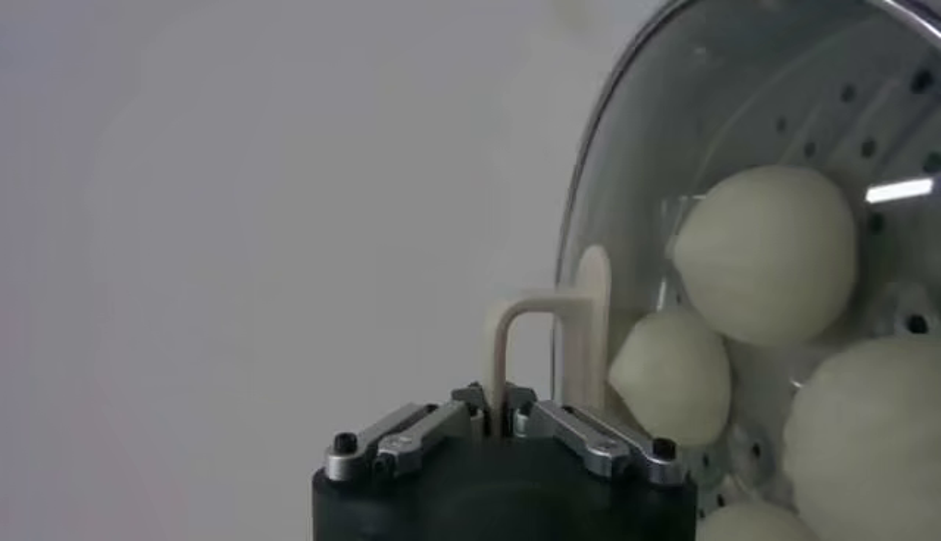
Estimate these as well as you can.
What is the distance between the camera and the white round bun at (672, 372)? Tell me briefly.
The estimated depth of the white round bun at (672, 372) from the camera is 25.3 cm.
